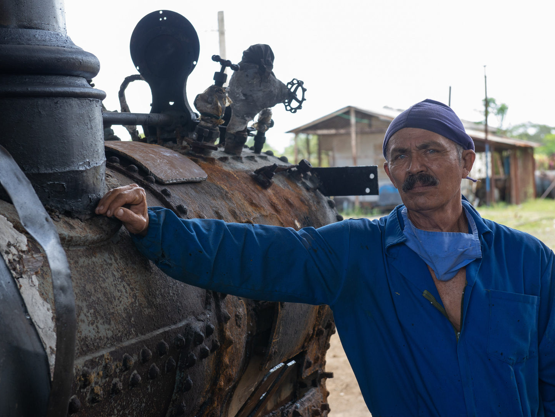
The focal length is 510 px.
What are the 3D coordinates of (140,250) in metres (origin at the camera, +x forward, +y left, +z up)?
(1.52, 0.40, -0.12)

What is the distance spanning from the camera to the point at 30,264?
1.19m

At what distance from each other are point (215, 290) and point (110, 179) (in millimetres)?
524

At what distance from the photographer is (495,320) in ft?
5.26

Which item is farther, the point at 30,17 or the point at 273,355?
the point at 273,355

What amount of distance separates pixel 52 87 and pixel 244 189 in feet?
3.67

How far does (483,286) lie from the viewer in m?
1.65

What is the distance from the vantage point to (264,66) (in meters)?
2.68

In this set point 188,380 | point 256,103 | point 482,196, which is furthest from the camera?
point 482,196

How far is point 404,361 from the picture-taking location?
1.68 metres

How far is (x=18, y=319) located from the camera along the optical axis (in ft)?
3.67

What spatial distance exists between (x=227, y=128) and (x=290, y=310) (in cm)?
105

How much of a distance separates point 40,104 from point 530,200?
816 inches

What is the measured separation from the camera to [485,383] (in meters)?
1.57

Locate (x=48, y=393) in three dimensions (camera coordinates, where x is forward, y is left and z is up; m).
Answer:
(1.14, 0.51, -0.41)

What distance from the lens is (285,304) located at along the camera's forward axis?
2.19m

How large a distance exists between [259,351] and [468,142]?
1.17 metres

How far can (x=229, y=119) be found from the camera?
115 inches

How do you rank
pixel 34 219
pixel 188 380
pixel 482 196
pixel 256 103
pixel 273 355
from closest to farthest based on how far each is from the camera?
pixel 34 219, pixel 188 380, pixel 273 355, pixel 256 103, pixel 482 196

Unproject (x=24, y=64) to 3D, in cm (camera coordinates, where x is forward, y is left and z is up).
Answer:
(128, 63, 36)

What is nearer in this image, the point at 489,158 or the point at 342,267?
the point at 342,267

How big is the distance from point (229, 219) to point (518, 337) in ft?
3.61

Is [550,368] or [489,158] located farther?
[489,158]
